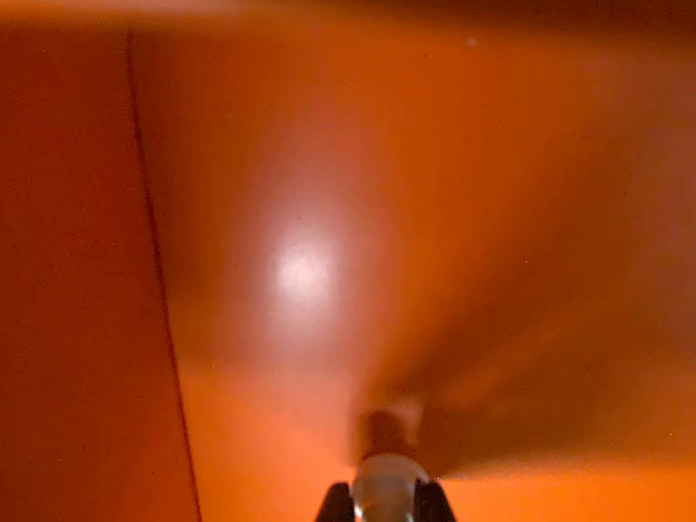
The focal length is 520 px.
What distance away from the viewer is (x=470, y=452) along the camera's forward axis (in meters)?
0.100

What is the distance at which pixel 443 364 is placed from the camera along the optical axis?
3.57 inches

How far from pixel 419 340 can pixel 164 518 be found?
6.0 cm

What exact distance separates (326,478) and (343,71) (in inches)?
3.04

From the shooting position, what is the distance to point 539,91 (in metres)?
0.066

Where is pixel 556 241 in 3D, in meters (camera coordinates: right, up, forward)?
(0.031, 0.003, 0.076)

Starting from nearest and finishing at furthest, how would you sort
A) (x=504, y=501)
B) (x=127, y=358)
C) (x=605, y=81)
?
(x=605, y=81)
(x=127, y=358)
(x=504, y=501)

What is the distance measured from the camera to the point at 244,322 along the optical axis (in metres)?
0.094

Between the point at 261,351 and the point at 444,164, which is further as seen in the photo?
the point at 261,351

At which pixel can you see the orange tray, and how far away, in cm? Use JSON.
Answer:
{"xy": [663, 238], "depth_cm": 7.2}

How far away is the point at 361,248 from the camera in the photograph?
8.2 cm

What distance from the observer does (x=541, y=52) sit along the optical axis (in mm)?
64

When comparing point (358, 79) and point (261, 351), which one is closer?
point (358, 79)

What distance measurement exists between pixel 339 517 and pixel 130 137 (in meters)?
0.065

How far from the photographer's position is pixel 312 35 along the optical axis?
6.8 cm

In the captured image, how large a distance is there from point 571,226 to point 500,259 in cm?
1.1

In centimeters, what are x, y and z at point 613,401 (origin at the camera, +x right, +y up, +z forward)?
(4.5, -2.2, 8.8)

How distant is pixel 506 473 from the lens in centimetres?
10.1
